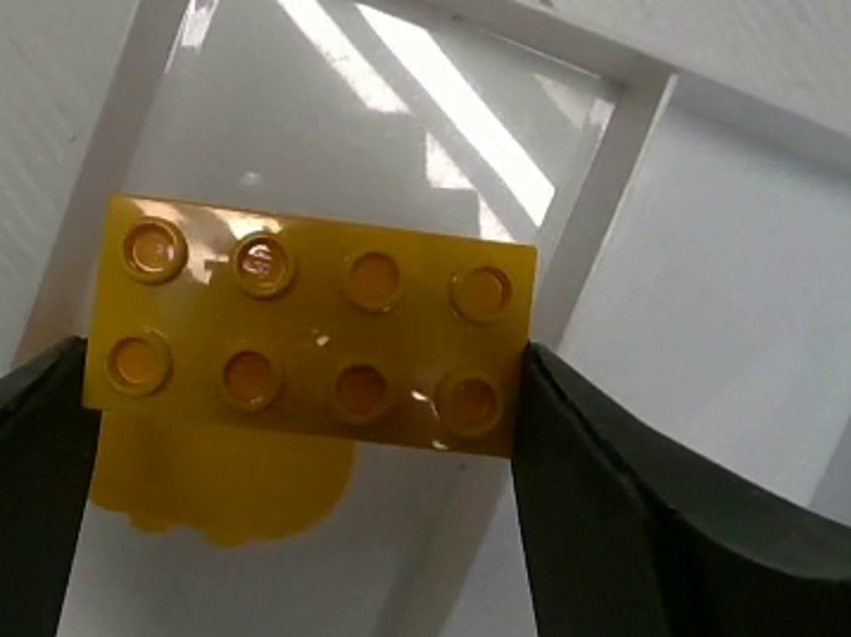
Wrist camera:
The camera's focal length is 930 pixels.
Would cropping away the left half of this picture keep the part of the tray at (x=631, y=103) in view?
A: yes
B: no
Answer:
A
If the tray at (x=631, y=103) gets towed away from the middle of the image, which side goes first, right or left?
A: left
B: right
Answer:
B
